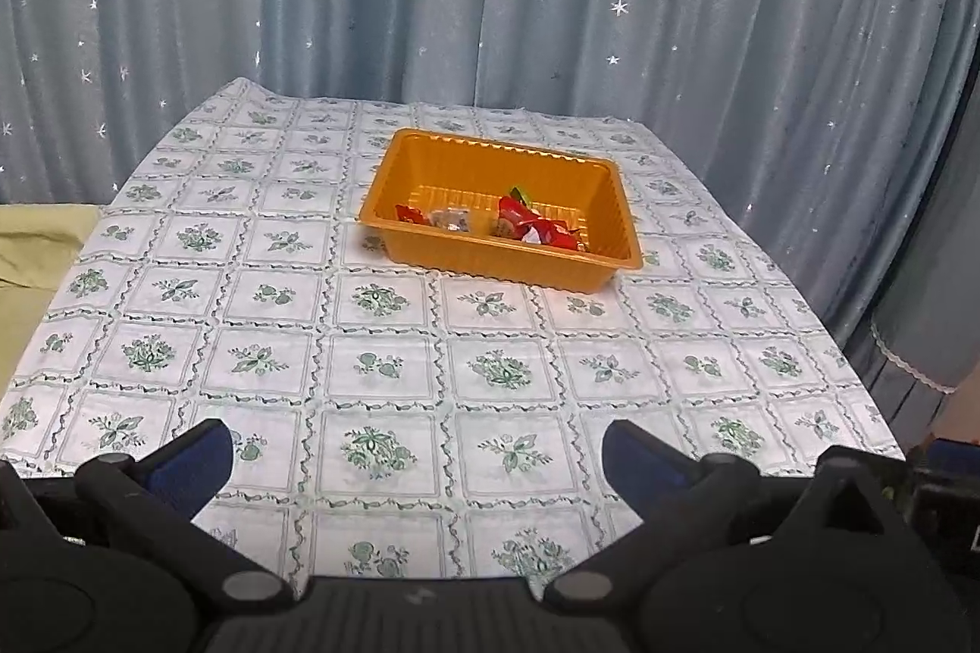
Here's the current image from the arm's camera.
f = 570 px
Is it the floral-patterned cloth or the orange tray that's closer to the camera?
floral-patterned cloth
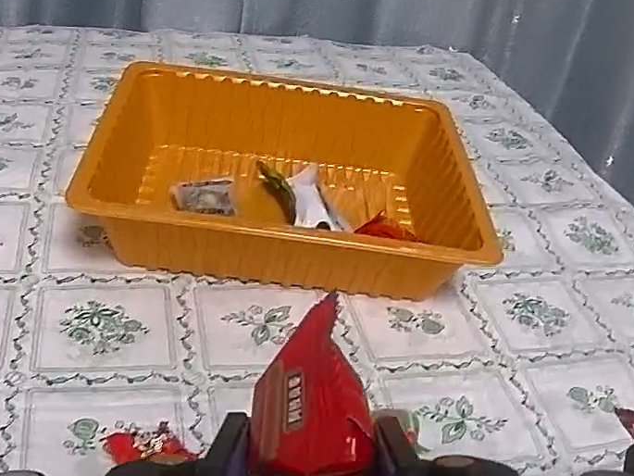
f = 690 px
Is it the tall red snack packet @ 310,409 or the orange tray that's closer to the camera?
tall red snack packet
